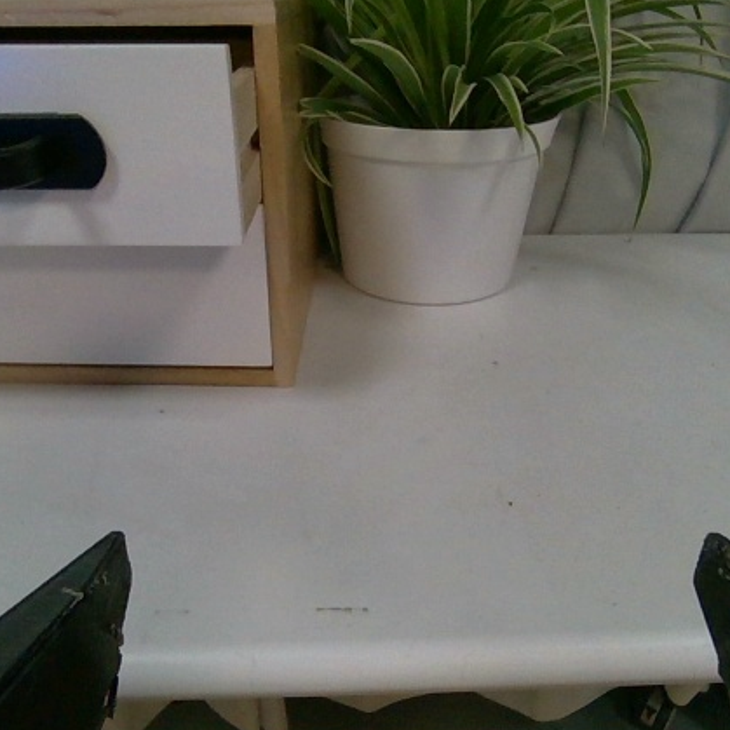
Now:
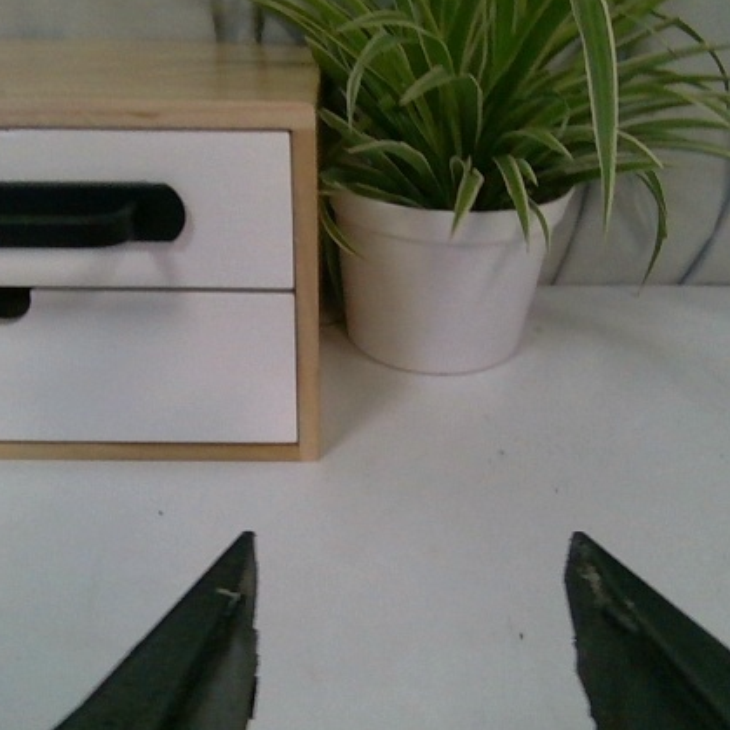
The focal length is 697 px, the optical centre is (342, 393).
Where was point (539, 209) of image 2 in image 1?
[532, 130]
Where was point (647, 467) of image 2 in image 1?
[638, 374]
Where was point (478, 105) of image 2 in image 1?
[467, 25]
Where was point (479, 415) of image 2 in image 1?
[475, 335]
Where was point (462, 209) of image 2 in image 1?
[456, 125]
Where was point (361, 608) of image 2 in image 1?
[354, 484]
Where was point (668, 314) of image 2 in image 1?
[663, 255]
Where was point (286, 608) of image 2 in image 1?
[281, 484]
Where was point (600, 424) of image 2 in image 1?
[593, 340]
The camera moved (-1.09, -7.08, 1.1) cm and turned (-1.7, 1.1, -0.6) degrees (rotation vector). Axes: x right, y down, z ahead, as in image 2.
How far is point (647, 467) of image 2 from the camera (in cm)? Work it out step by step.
In image 1: (638, 374)
Lens distortion: small
With the camera's turn undone = (638, 374) rotated by (1.7, -1.1, 0.6) degrees = (623, 357)
Disparity in y = 357 - 467 = -110 px
Pixels from centre = 357 - 393 = -36 px
Depth = (focal length × move down - pixels from centre × move ahead) / disparity = (697 × (-7.08) - (-36) × 1.1) / (-110) = (-4934.76 - (-39.6)) / (-110) = -4895.16 / (-110) = 44.5 cm
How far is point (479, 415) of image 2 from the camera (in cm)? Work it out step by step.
In image 1: (475, 335)
Lens distortion: small
With the camera's turn undone = (475, 335) rotated by (1.7, -1.1, 0.6) degrees = (462, 316)
Disparity in y = 316 - 415 = -99 px
Pixels from centre = 316 - 393 = -77 px
Depth = (focal length × move down - pixels from centre × move ahead) / disparity = (697 × (-7.08) - (-77) × 1.1) / (-99) = (-4934.76 - (-84.7)) / (-99) = -4850.06 / (-99) = 49.0 cm
